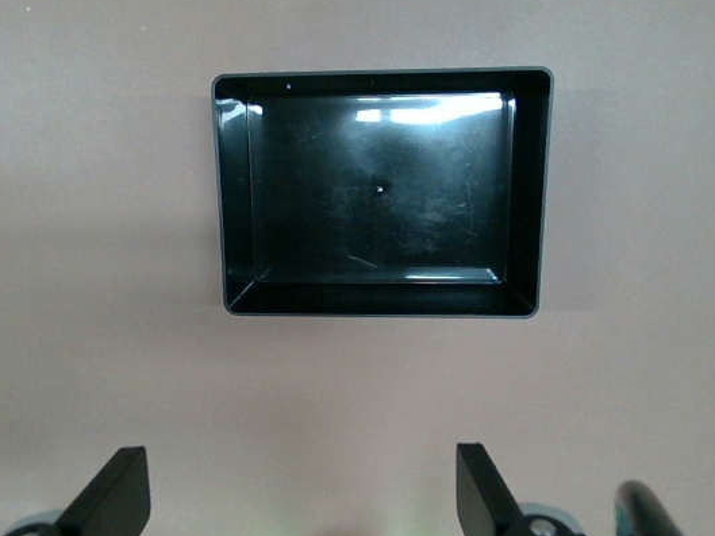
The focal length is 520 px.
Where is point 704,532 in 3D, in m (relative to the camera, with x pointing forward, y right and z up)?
(0.684, 0.443, -0.338)

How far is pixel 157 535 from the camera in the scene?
2.393 ft

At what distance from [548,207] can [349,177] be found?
229 millimetres

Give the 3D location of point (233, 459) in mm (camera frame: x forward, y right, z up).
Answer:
(696, -167, -257)

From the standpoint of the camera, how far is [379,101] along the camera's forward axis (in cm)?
58.4

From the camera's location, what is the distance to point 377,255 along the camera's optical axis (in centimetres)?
62.4

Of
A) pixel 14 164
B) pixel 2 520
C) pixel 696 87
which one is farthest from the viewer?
pixel 2 520

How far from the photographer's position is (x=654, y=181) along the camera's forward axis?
590mm

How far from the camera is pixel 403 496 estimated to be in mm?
695

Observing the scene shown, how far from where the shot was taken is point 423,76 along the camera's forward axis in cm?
50.7

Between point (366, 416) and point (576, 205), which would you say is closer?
point (576, 205)

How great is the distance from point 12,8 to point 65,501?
648mm

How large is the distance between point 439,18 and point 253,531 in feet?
2.28

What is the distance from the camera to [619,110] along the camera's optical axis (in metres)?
0.57

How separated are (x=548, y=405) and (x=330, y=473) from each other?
29.2cm

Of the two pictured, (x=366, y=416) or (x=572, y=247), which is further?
(x=366, y=416)

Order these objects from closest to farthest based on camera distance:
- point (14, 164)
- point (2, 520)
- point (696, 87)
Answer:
1. point (696, 87)
2. point (14, 164)
3. point (2, 520)

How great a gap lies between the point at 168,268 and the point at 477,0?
0.47 meters

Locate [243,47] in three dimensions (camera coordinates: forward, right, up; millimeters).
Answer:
(579, -128, 248)

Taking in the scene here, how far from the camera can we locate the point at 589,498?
68.2 centimetres

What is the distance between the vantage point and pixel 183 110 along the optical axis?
59.7 centimetres

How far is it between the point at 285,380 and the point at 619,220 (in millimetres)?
441
